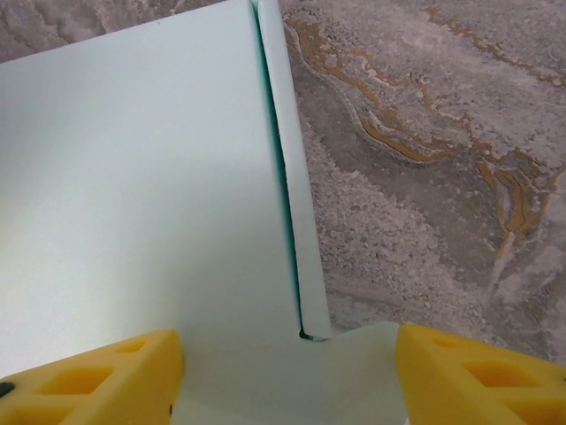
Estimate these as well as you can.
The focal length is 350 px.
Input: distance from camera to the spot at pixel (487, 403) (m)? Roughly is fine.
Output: The camera is 0.06 metres from the spot at pixel (487, 403).
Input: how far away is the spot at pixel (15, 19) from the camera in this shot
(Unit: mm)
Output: Looks like 173 millimetres.
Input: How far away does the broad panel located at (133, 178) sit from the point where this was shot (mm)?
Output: Somewhere near 104 millimetres.
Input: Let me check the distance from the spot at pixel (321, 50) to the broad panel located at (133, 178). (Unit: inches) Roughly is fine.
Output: ~4 inches
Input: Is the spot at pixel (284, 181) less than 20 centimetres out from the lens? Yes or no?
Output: Yes.
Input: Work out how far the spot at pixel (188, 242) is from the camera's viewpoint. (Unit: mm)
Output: I'd estimate 98 millimetres.
